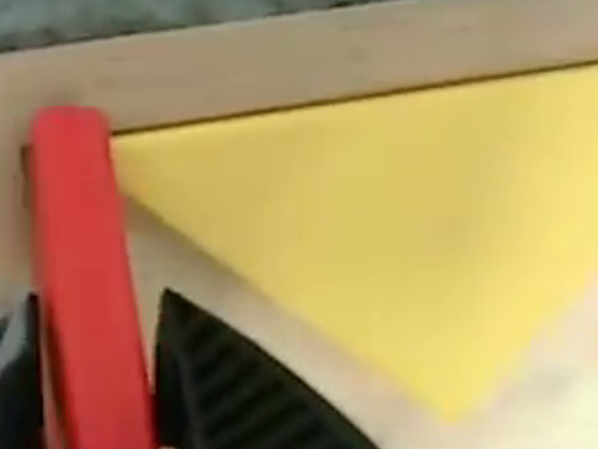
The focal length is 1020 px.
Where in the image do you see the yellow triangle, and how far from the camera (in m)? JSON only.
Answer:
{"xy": [443, 204], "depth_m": 0.133}

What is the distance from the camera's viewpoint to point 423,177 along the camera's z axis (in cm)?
13.1

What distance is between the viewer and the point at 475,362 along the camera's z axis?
14.2 centimetres

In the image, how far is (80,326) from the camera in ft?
0.346

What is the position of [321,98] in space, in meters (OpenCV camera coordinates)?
(0.003, -0.015, 0.126)

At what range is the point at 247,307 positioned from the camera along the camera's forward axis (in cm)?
13.9

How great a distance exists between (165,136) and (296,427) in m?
0.039

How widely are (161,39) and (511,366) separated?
67 millimetres

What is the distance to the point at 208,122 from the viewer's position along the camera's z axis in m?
0.123

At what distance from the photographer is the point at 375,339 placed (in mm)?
137

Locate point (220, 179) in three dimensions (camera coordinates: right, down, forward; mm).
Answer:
(-10, -6, 125)

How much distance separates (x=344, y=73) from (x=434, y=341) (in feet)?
0.127

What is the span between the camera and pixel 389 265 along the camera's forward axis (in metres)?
0.134

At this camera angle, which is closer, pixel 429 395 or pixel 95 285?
pixel 95 285

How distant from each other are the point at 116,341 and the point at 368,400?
5.2cm

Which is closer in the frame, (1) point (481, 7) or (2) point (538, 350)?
(1) point (481, 7)

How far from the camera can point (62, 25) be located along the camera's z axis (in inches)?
4.77

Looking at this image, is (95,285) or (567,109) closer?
(95,285)
